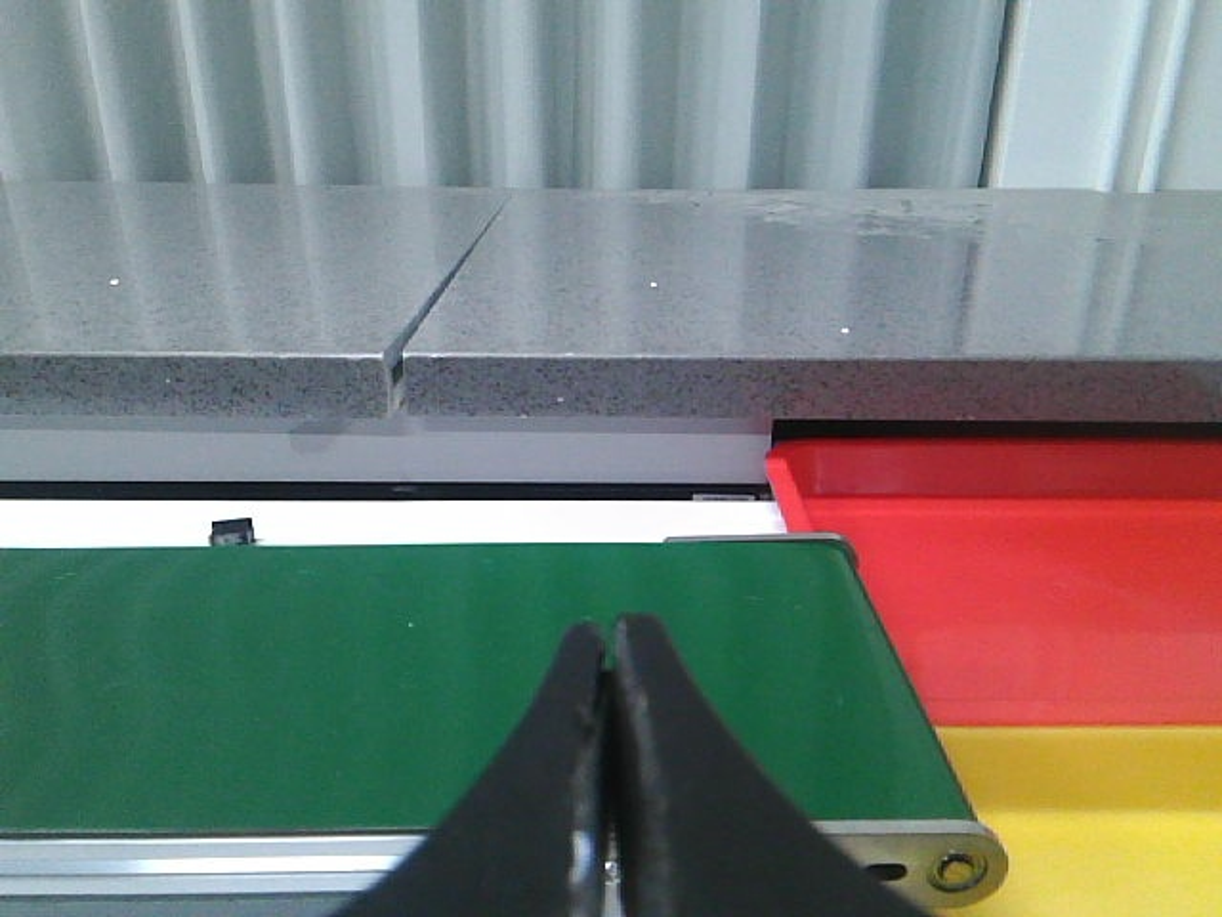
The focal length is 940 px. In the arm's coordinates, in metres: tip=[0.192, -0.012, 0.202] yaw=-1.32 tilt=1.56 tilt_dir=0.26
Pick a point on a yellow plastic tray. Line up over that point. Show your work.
Yellow plastic tray: at (1104, 812)
Spot straight below the gripper: below the picture
Error right in the picture ≈ 0.172 m
Error up in the picture ≈ 0.173 m
Picture right, in the arm's axes = (cos(yaw), sin(yaw)) = (cos(-1.32), sin(-1.32)) = (0.248, -0.969)
Picture up, in the arm's axes = (-sin(yaw), cos(yaw)) = (0.969, 0.248)
Move = error right × picture right + error up × picture up = 0.172 × (0.248, -0.969) + 0.173 × (0.969, 0.248) = (0.210, -0.124) m
Goal = tip + move = (0.192, -0.012) + (0.210, -0.124) = (0.402, -0.136) m
Length of the move = √(0.210² + (-0.124)²) = 0.244 m
Lined up before the move (within 0.02 m)? 0.244 ≥ 0.02, so no
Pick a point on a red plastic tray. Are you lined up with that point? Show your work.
Red plastic tray: at (1041, 574)
Spot straight below the gripper: below the picture
Error right in the picture ≈ 0.219 m
Error up in the picture ≈ 0.337 m
Picture right, in the arm's axes = (cos(yaw), sin(yaw)) = (cos(-1.32), sin(-1.32)) = (0.248, -0.969)
Picture up, in the arm's axes = (-sin(yaw), cos(yaw)) = (0.969, 0.248)
Move = error right × picture right + error up × picture up = 0.219 × (0.248, -0.969) + 0.337 × (0.969, 0.248) = (0.381, -0.129) m
Goal = tip + move = (0.192, -0.012) + (0.381, -0.129) = (0.573, -0.141) m
Length of the move = √(0.381² + (-0.129)²) = 0.402 m
Lined up (within 0.02 m)? 0.402 ≥ 0.02, so no
